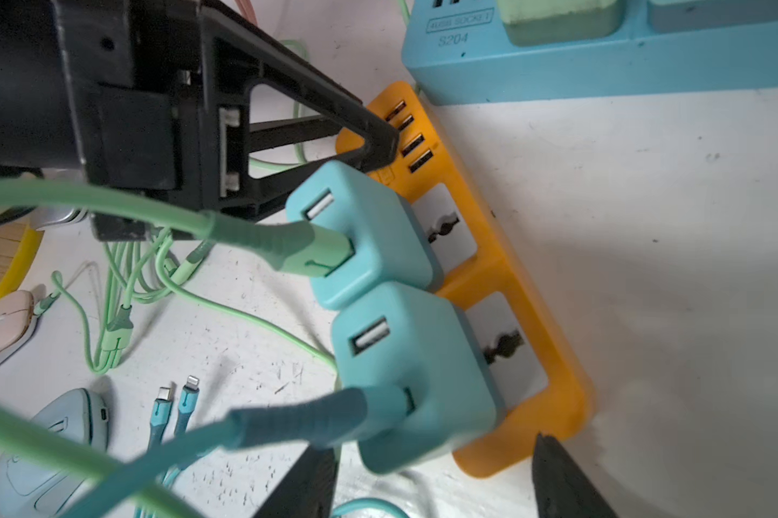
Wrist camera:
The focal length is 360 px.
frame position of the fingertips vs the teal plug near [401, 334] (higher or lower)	lower
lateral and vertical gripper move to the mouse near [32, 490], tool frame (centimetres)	left: 27.4, down: 16.0
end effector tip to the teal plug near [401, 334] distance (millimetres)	31
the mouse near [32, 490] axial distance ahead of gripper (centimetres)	8.7
